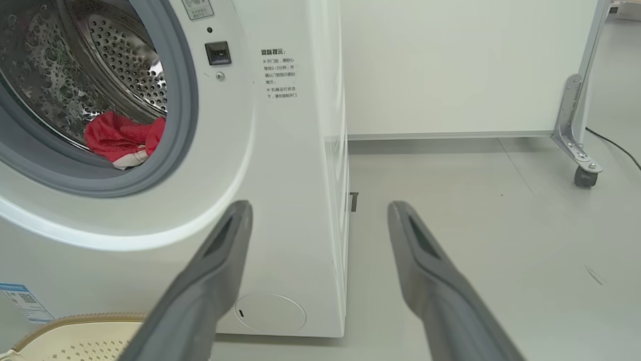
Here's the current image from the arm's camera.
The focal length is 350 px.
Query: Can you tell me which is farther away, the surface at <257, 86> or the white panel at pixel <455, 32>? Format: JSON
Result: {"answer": "white panel at pixel <455, 32>"}
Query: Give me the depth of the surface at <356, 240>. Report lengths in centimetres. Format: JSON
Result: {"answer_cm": 72.7}
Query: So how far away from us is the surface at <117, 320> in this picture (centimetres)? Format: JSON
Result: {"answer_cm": 44.4}
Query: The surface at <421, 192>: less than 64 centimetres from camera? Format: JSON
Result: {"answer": false}
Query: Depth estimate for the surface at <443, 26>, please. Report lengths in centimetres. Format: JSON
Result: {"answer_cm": 79.1}
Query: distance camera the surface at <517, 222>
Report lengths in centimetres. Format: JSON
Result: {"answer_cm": 74.7}
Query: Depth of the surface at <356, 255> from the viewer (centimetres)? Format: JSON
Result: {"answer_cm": 69.3}
